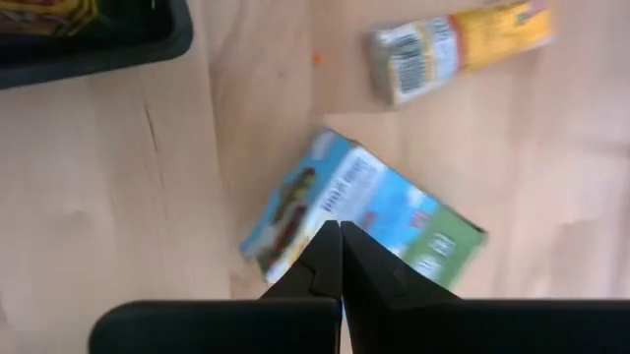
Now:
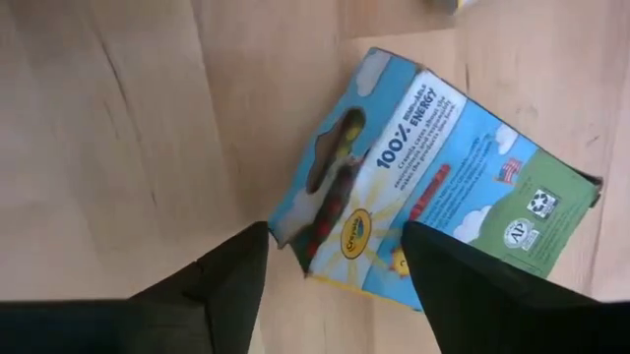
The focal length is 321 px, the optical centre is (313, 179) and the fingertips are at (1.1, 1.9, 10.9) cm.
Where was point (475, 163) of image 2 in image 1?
[393, 212]
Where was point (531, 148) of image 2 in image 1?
[434, 205]
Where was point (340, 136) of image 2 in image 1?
[298, 185]
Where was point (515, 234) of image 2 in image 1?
[422, 265]
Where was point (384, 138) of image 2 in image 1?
[327, 190]
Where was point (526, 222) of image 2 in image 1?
[430, 257]
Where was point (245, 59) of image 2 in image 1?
[244, 120]
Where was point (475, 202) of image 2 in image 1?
[394, 239]
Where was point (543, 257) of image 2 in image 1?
[443, 284]
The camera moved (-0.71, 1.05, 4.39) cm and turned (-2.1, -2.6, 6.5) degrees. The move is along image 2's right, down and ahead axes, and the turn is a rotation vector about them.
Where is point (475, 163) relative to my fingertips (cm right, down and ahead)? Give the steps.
Match in image 1: (393, 212)
Lens distortion: small
Without the rotation = (393, 212) rotated by (2.1, 2.6, -6.5) degrees = (411, 190)
Disparity in x = 411 - 475 = -64 px
Pixels from centre = 411 - 313 = 98 px
Depth = (focal length * move right - pixels from centre * move ahead) / disparity = (321 * (-0.71) - 98 * 4.39) / (-64) = (-227.91 - 430.22) / (-64) = -658.13 / (-64) = 10.3 cm
Right of the camera = (x - centre x) * depth / focal length = (475 - 313) * 10.3 / 321 = 5.2 cm
Down from the camera = (y - centre y) * depth / focal length = (163 - 179) * 10.3 / 321 = -0.5 cm
From the fingertips = (right, down, depth) - fingertips = (5.2, -0.5, 10.3) - (1.1, 1.9, 10.9) = (4.1, -2.4, -0.6) cm
Would closing now pinch that exact spot? no
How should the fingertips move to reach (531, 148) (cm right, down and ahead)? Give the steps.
Match in image 1: (434, 205)
Lens distortion: small
Without the rotation = (434, 205) rotated by (2.1, 2.6, -6.5) degrees = (452, 179)
Disparity in x = 452 - 531 = -79 px
Pixels from centre = 452 - 313 = 139 px
Depth = (focal length * move right - pixels from centre * move ahead) / disparity = (321 * (-0.71) - 139 * 4.39) / (-79) = (-227.91 - 610.21) / (-79) = -838.12 / (-79) = 10.6 cm
Right of the camera = (x - centre x) * depth / focal length = (531 - 313) * 10.6 / 321 = 7.2 cm
Down from the camera = (y - centre y) * depth / focal length = (148 - 179) * 10.6 / 321 = -1.0 cm
From the fingertips = (right, down, depth) - fingertips = (7.2, -1.0, 10.6) - (1.1, 1.9, 10.9) = (6.1, -2.9, -0.3) cm
Would closing now pinch that exact spot? no
